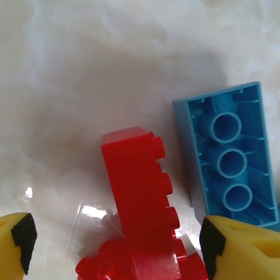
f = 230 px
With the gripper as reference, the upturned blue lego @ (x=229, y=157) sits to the right.
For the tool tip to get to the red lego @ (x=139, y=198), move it 9 mm to the right, 12 mm up and 2 mm forward.
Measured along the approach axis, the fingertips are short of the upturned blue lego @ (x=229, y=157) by 20 mm.
